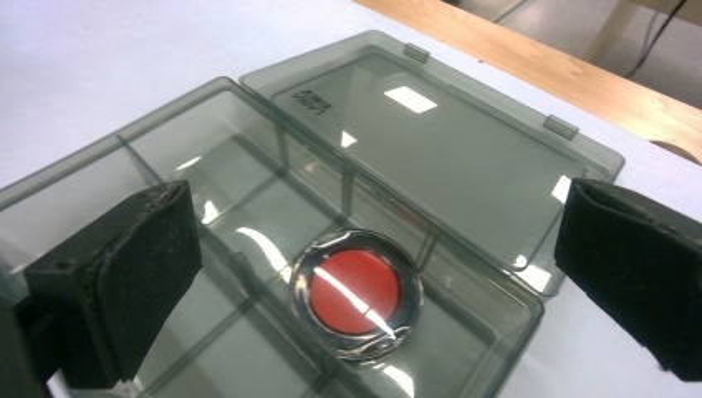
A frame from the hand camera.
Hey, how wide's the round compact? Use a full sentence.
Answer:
To fit around the round compact, the fingers should spread 6.1 cm.
